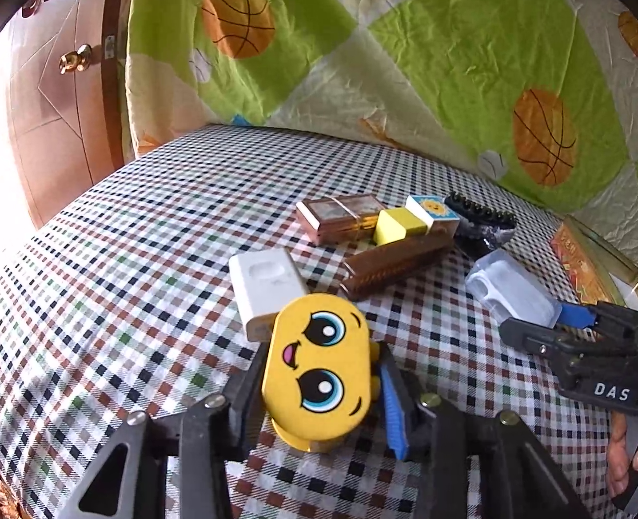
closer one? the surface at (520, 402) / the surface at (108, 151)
surface at (520, 402)
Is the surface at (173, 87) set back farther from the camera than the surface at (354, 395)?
yes
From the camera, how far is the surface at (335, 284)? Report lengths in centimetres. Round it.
17
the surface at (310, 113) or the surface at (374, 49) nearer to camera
surface at (374, 49)
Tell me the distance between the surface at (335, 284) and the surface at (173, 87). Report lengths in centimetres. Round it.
49
